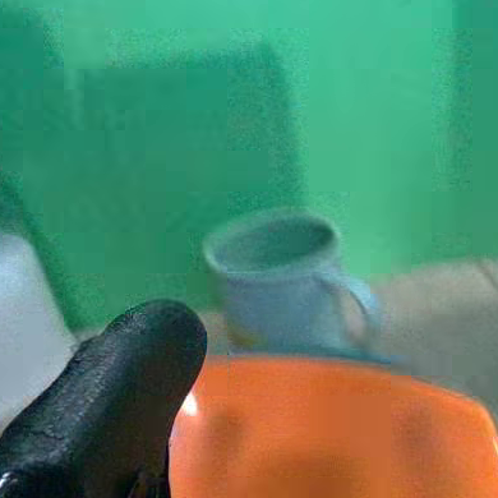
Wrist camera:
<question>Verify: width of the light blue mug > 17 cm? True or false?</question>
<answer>False</answer>
